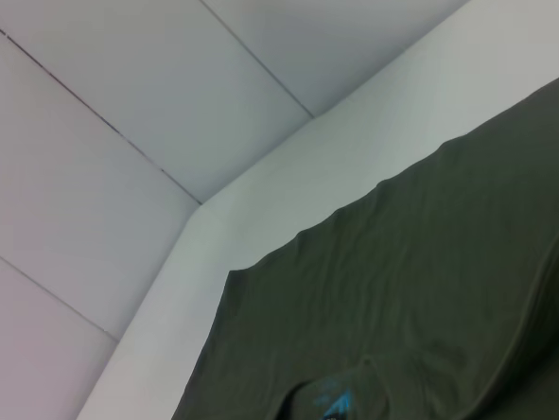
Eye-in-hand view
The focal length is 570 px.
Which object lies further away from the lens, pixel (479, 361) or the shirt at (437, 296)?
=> the shirt at (437, 296)
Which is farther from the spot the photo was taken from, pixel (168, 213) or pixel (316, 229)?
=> pixel (168, 213)
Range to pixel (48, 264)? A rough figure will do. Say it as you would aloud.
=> one hundred two centimetres
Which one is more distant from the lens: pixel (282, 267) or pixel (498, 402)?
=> pixel (282, 267)
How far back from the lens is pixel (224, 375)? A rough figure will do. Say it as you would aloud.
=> sixty-two centimetres
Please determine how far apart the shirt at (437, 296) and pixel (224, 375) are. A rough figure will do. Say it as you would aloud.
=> twenty-eight centimetres
